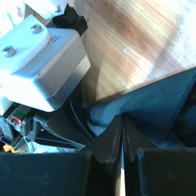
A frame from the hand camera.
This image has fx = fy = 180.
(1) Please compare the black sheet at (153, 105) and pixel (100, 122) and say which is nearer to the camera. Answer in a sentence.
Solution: The nearer one is the black sheet at (153, 105).
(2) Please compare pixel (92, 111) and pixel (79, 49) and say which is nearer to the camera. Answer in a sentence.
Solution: The nearer one is pixel (79, 49).
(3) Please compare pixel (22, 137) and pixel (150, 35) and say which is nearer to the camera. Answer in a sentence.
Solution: The nearer one is pixel (150, 35).
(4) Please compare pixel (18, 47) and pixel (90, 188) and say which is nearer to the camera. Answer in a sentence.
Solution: The nearer one is pixel (90, 188).
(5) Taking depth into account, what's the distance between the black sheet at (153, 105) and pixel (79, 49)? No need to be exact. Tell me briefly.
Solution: ~0.06 m
